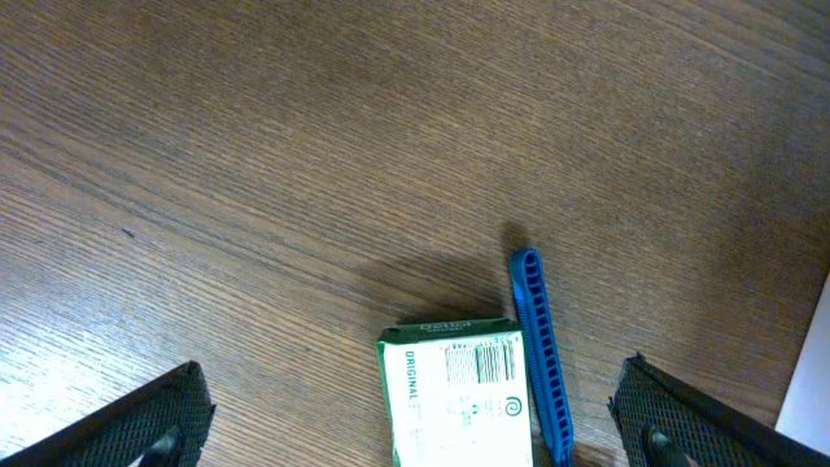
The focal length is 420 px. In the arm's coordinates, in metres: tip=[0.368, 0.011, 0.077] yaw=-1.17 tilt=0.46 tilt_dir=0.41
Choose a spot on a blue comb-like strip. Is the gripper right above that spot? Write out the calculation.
Blue comb-like strip: at (525, 261)
Going straight down, the gripper lands at: (414, 316)
Offset right in the picture ≈ 0.046 m
Offset up in the picture ≈ 0.024 m
Picture right, in the arm's axes = (cos(yaw), sin(yaw)) = (cos(-1.17), sin(-1.17)) = (0.390, -0.921)
Picture up, in the arm's axes = (-sin(yaw), cos(yaw)) = (0.921, 0.390)
Move = offset right · picture right + offset up · picture up = 0.046 · (0.390, -0.921) + 0.024 · (0.921, 0.390) = (0.040, -0.033) m
Goal = tip + move = (0.368, 0.011) + (0.040, -0.033) = (0.408, -0.022) m
Length of the move = √(0.040² + (-0.033)²) = 0.052 m
Lined up (within 0.02 m)? 0.052 ≥ 0.02, so no
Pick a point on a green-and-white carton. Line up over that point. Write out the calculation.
Green-and-white carton: at (454, 378)
Going straight down, the gripper lands at: (414, 316)
Offset right in the picture ≈ 0.015 m
Offset up in the picture ≈ -0.018 m
Picture right, in the arm's axes = (cos(yaw), sin(yaw)) = (cos(-1.17), sin(-1.17)) = (0.390, -0.921)
Picture up, in the arm's axes = (-sin(yaw), cos(yaw)) = (0.921, 0.390)
Move = offset right · picture right + offset up · picture up = 0.015 · (0.390, -0.921) + (-0.018) · (0.921, 0.390) = (-0.011, -0.021) m
Goal = tip + move = (0.368, 0.011) + (-0.011, -0.021) = (0.357, -0.010) m
Length of the move = √((-0.011)² + (-0.021)²) = 0.024 m
Lined up before moving (within 0.02 m)? 0.024 ≥ 0.02, so no
